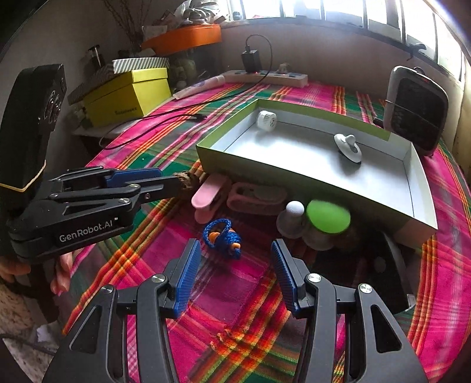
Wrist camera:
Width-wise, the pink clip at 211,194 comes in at 0.023 m.
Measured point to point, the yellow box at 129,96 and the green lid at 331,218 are 0.481 m apart.
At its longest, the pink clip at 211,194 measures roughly 0.047 m.
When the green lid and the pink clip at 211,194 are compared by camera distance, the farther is the pink clip.
